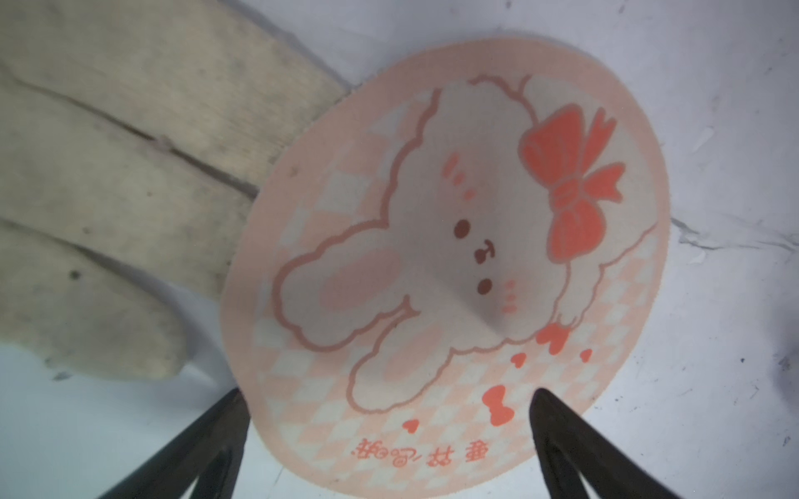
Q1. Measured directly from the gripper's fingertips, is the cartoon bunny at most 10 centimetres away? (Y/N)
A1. Y.

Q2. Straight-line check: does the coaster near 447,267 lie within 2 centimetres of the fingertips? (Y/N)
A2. N.

